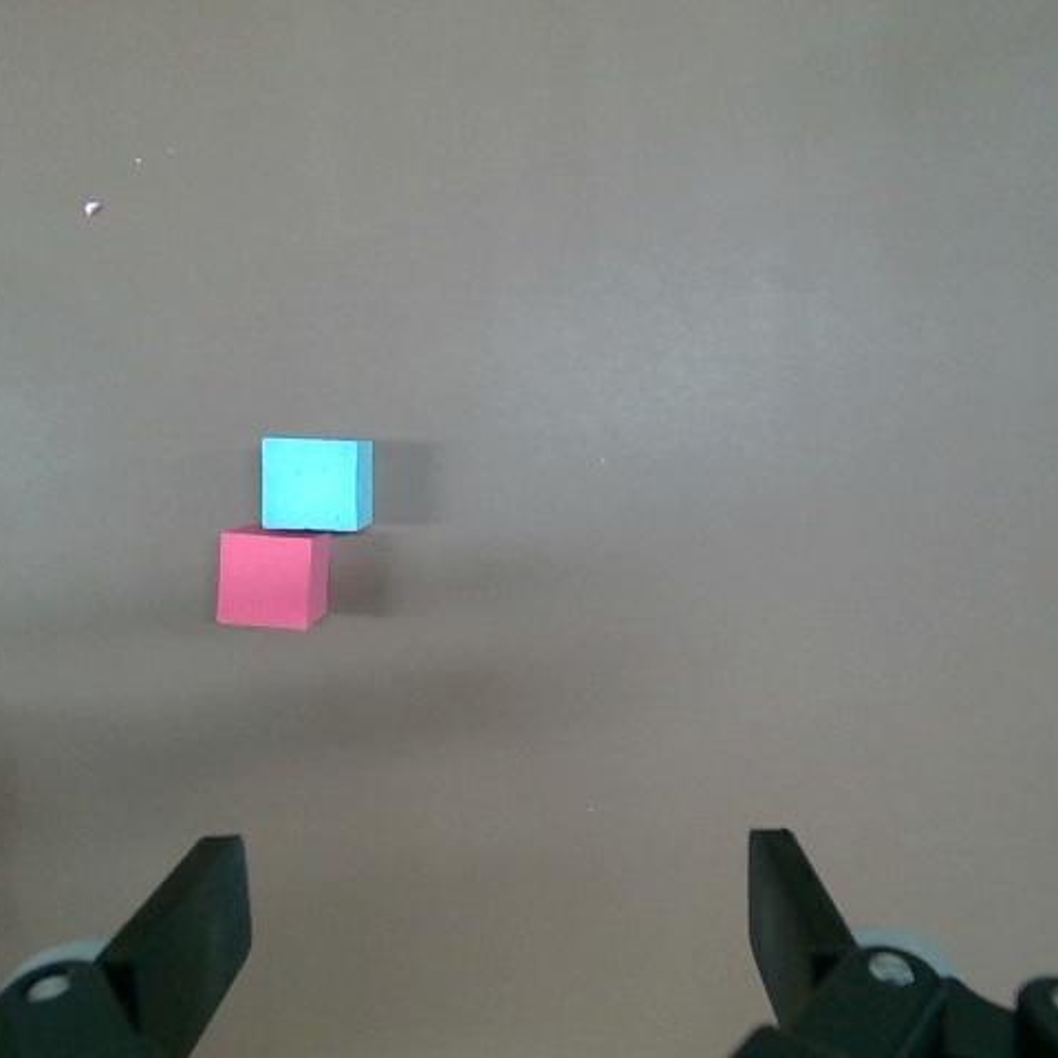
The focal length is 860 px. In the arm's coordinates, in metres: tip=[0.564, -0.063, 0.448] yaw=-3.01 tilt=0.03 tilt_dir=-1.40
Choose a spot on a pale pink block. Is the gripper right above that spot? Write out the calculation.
Pale pink block: pixel (274, 574)
Spot straight below the gripper: (536, 564)
Offset right in the picture ≈ -0.169 m
Offset up in the picture ≈ 0.004 m
Picture right, in the arm's axes = (cos(yaw), sin(yaw)) = (cos(-3.01), sin(-3.01)) = (-0.991, -0.131)
Picture up, in the arm's axes = (-sin(yaw), cos(yaw)) = (0.131, -0.991)
Move = offset right × picture right + offset up × picture up = -0.169 × (-0.991, -0.131) + 0.004 × (0.131, -0.991) = (0.168, 0.018) m
Target = tip + move = (0.564, -0.063) + (0.168, 0.018) = (0.732, -0.045) m
Distance to move = √(0.168² + 0.018²) = 0.169 m
Lined up (within 0.02 m)? 0.169 ≥ 0.02, so no
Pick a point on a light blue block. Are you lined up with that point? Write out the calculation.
Light blue block: pixel (318, 483)
Spot straight below the gripper: (536, 564)
Offset right in the picture ≈ -0.138 m
Offset up in the picture ≈ 0.063 m
Picture right, in the arm's axes = (cos(yaw), sin(yaw)) = (cos(-3.01), sin(-3.01)) = (-0.991, -0.131)
Picture up, in the arm's axes = (-sin(yaw), cos(yaw)) = (0.131, -0.991)
Move = offset right × picture right + offset up × picture up = -0.138 × (-0.991, -0.131) + 0.063 × (0.131, -0.991) = (0.145, -0.044) m
Target = tip + move = (0.564, -0.063) + (0.145, -0.044) = (0.709, -0.107) m
Distance to move = √(0.145² + (-0.044)²) = 0.152 m
Lined up (within 0.02 m)? 0.152 ≥ 0.02, so no
